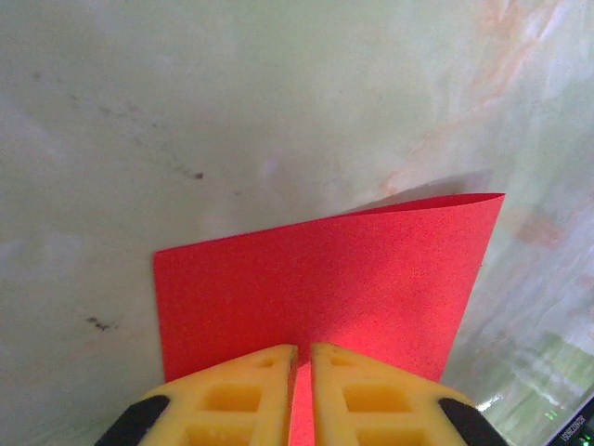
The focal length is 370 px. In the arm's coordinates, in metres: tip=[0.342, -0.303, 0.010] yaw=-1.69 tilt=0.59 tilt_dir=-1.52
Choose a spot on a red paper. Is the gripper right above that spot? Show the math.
Red paper: at (376, 282)
Where the gripper would land: (301, 336)
Error right in the picture ≈ 0.021 m
Error up in the picture ≈ 0.012 m
Picture right, in the arm's axes = (cos(yaw), sin(yaw)) = (cos(-1.69), sin(-1.69)) = (-0.119, -0.993)
Picture up, in the arm's axes = (-sin(yaw), cos(yaw)) = (0.993, -0.119)
Move = error right × picture right + error up × picture up = 0.021 × (-0.119, -0.993) + 0.012 × (0.993, -0.119) = (0.009, -0.022) m
Target = tip + move = (0.342, -0.303) + (0.009, -0.022) = (0.351, -0.325) m
Distance to move = √(0.009² + (-0.022)²) = 0.024 m
Lined up (within 0.02 m)? 0.024 ≥ 0.02, so no
